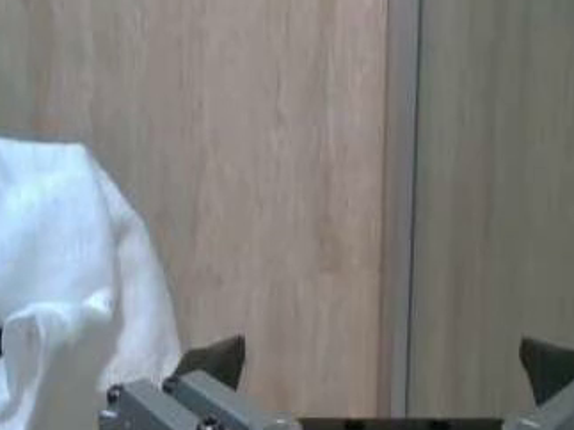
How far does the spot at pixel (196,327) lie from the point of view of this shot? Round it.

73 cm

How far does the spot at pixel (478,64) lie from the point of view of this shot? Round it.

55 cm

How far does the spot at pixel (516,274) lie from the point of view of this shot? Round it.

51 cm

